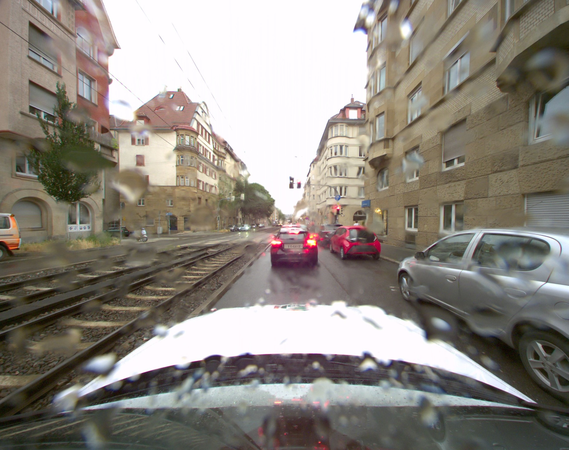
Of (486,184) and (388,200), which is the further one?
(388,200)

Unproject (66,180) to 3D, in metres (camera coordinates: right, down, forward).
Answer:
(-12.64, -2.41, 12.11)

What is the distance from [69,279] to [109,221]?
3833 cm

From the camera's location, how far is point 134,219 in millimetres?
34620

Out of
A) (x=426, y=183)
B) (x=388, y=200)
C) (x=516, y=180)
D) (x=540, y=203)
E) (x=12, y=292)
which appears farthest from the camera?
(x=388, y=200)

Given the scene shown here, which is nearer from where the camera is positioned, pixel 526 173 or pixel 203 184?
pixel 526 173

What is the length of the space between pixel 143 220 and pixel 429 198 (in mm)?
39019

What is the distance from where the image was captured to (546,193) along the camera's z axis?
574cm

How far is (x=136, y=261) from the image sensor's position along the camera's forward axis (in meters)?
9.30

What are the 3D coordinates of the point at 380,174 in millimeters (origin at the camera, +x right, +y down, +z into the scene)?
(7133, -3787, 16489)

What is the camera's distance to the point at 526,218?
6.22 meters

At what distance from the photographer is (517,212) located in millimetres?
6346

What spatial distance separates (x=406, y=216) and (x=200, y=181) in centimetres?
3597

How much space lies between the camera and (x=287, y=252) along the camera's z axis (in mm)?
7613

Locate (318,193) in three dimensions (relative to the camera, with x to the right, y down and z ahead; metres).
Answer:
(6.87, -6.85, 48.23)

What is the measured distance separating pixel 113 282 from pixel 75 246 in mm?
9424

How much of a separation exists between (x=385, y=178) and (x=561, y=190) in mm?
11608

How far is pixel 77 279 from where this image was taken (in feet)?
21.1

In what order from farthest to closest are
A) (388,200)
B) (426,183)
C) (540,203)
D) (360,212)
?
(360,212)
(388,200)
(426,183)
(540,203)

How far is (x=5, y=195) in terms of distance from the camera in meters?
12.1

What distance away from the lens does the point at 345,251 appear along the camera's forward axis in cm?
903

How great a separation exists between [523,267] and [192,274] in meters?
7.64

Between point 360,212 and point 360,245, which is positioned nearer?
point 360,245
